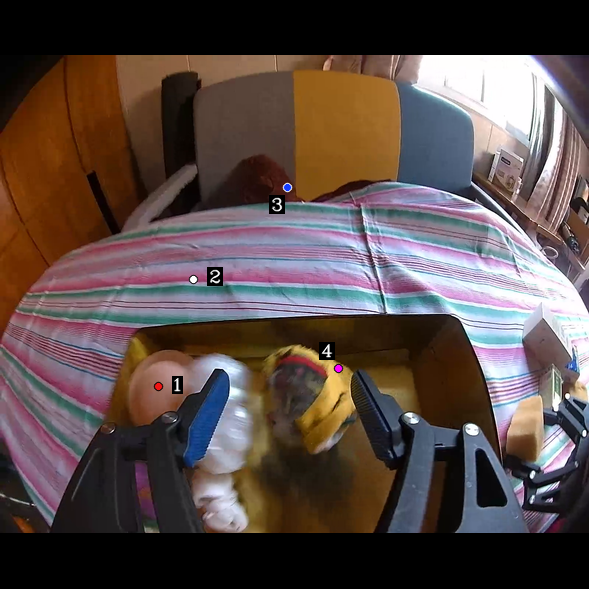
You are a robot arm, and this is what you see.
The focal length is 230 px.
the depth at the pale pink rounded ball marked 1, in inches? Maybe 5.3in.
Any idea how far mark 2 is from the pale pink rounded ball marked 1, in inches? 6.2in
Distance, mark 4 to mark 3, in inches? Around 25.9in.
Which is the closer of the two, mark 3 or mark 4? Mark 4 is in front.
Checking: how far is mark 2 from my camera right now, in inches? It's roughly 10.2in from the lens.
